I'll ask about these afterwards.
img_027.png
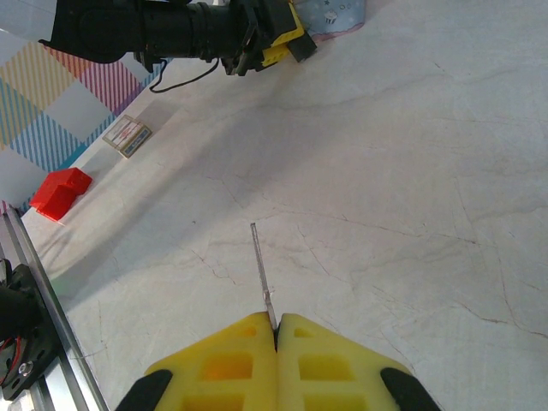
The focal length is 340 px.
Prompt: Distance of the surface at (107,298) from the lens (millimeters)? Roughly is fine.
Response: 373 millimetres

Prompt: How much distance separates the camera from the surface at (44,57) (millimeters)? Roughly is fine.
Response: 594 millimetres

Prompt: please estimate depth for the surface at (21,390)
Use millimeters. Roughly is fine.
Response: 349 millimetres

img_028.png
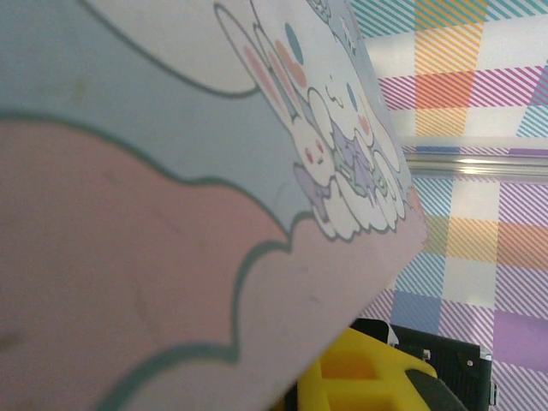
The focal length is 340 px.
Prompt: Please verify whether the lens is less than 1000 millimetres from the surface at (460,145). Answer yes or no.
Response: yes

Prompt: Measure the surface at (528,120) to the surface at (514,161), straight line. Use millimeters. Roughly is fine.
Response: 119 millimetres

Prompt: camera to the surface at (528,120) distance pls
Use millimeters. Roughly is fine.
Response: 591 millimetres

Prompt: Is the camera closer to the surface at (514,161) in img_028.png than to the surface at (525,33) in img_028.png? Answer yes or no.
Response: no

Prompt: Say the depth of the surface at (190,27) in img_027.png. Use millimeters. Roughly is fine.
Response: 358 millimetres

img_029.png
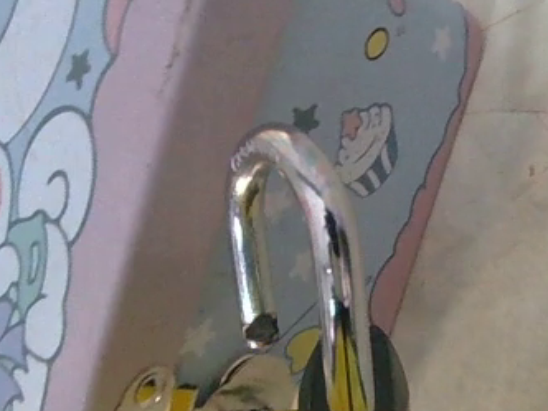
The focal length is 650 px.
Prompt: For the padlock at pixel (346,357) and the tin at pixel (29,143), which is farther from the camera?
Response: the tin

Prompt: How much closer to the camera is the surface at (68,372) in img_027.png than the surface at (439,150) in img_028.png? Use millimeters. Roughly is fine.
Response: 400 millimetres

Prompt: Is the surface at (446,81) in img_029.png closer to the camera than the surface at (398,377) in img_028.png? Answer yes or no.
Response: no

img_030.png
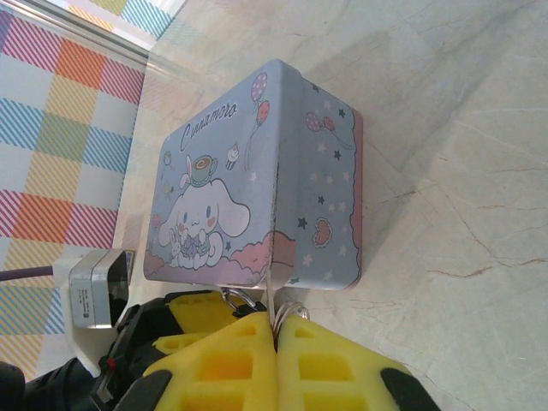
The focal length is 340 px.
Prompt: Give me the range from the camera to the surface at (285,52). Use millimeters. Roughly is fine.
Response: 322 millimetres

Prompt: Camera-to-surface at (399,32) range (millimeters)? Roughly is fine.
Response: 221 millimetres

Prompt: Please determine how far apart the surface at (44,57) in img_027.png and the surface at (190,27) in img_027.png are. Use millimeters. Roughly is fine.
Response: 402 millimetres

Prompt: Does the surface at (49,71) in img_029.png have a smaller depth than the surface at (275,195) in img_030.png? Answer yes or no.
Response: yes

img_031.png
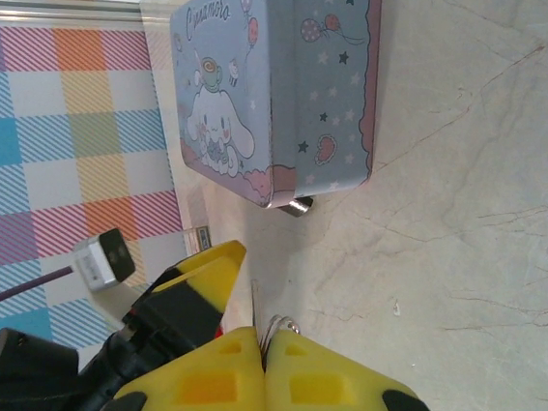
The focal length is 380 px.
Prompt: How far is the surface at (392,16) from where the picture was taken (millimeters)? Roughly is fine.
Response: 210 millimetres

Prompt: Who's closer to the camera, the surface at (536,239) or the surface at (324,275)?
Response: the surface at (536,239)

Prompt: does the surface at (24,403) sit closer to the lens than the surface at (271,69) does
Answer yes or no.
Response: no

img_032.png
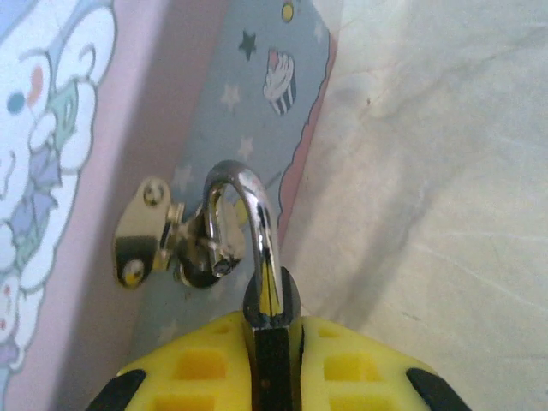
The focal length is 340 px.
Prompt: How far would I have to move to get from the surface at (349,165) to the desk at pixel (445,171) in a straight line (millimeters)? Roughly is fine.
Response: 30 millimetres

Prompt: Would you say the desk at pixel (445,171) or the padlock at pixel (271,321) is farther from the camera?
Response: the desk

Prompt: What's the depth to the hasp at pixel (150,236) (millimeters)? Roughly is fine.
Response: 74 millimetres

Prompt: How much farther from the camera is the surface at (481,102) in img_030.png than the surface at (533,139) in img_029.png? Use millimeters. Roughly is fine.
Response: 46 millimetres

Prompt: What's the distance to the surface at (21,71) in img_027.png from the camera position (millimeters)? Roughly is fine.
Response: 581 millimetres

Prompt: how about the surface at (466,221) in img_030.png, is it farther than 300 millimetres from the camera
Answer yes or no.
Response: no

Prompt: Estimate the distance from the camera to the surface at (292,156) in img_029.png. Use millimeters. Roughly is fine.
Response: 78 millimetres

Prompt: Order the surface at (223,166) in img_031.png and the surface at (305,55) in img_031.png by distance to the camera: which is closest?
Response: the surface at (305,55) in img_031.png

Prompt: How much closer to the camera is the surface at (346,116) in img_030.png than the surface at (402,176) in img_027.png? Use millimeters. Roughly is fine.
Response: 76 millimetres

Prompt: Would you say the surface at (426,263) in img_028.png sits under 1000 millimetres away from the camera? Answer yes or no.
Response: yes

